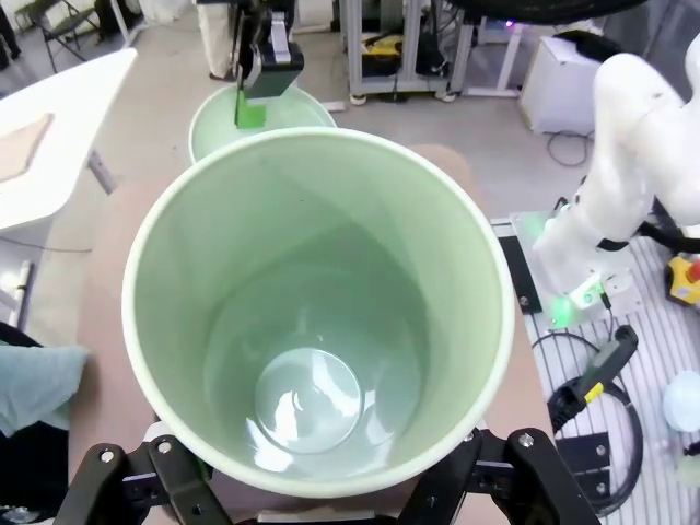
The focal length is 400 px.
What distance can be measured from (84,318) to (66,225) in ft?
5.279

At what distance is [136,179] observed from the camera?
1831 millimetres

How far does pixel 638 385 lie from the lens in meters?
0.546

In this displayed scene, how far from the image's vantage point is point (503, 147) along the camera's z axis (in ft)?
6.170

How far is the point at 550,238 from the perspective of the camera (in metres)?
0.613

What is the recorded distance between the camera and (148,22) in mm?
2759

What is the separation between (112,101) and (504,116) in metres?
1.977

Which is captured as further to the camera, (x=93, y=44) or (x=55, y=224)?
(x=93, y=44)

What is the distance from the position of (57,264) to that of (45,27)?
89.73 inches

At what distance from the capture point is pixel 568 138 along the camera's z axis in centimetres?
193.2

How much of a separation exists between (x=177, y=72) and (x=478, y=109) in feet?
6.390

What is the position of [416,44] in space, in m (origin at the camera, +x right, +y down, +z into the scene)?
(0.367, -1.116, 1.716)

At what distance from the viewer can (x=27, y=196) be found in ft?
2.026

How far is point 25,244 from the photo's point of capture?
1.623m

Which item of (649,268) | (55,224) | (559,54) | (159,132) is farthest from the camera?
(159,132)

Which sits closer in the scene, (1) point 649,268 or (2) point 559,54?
(1) point 649,268

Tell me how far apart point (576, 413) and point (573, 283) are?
216 mm

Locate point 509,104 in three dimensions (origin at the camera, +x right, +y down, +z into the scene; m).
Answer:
(0.988, -0.981, 2.060)

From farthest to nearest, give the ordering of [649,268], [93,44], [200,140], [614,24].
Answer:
[93,44], [614,24], [649,268], [200,140]

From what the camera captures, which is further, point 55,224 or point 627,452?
point 55,224

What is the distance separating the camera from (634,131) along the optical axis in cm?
36.3

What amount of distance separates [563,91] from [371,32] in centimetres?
118.2

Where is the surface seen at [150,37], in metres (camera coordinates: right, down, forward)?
(-1.588, -1.935, 2.630)
